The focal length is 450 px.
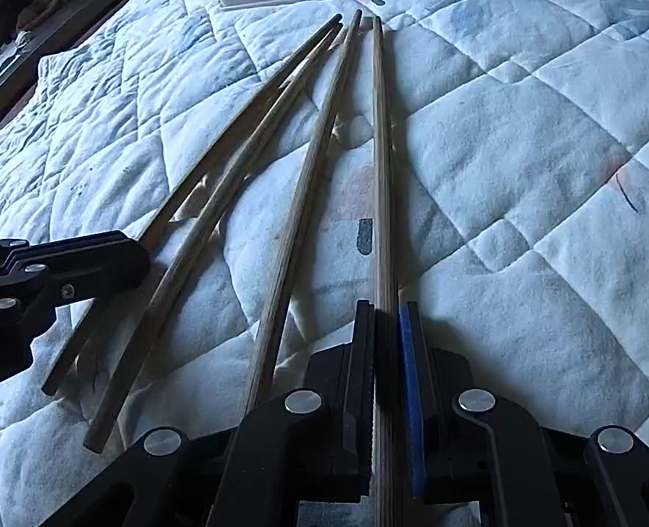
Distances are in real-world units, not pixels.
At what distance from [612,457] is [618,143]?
0.127 meters

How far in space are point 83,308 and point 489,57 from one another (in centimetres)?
21.4

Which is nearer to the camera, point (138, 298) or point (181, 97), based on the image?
point (138, 298)

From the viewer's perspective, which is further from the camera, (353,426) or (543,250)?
(543,250)

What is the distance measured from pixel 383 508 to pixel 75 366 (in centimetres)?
12.8

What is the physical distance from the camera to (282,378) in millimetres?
132

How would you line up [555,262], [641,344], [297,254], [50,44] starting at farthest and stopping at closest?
1. [50,44]
2. [297,254]
3. [555,262]
4. [641,344]

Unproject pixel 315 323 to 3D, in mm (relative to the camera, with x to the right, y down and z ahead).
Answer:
(-3, 18, 138)

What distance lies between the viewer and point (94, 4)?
0.625 m

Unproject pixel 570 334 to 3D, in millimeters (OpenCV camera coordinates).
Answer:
(67, 22, 111)

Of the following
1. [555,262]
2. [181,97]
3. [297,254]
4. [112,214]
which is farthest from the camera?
[181,97]

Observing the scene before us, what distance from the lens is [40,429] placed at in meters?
0.144

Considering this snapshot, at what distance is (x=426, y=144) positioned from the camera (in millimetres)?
165

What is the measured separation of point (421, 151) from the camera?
16.4 centimetres

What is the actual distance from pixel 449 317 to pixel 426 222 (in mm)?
36

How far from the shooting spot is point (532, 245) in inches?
5.10

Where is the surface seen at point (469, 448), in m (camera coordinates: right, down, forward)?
(0.025, 0.034, 0.074)

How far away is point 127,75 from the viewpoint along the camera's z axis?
29.0 centimetres

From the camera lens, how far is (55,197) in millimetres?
226

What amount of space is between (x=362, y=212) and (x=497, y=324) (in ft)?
0.201

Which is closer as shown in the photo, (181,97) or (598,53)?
(598,53)

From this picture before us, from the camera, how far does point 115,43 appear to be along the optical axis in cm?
35.3
